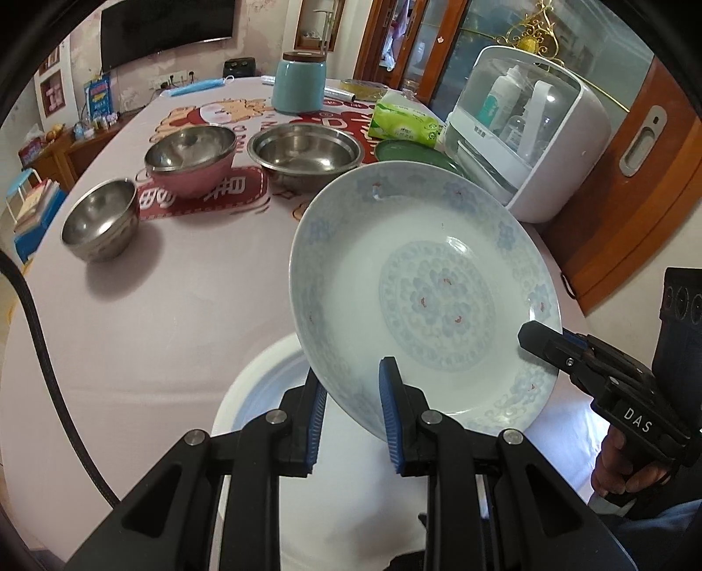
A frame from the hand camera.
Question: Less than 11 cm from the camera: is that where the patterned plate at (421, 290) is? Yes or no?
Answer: No.

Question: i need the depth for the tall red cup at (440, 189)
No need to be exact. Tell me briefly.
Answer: I can't find the tall red cup in this picture.

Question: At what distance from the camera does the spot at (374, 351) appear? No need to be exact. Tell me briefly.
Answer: Measured from the camera, the spot at (374, 351) is 14 cm away.

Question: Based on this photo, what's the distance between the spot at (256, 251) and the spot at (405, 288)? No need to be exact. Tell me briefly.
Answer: The spot at (405, 288) lies at a distance from the spot at (256, 251) of about 18 cm.

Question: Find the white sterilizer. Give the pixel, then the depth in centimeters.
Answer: (527, 132), 28 cm

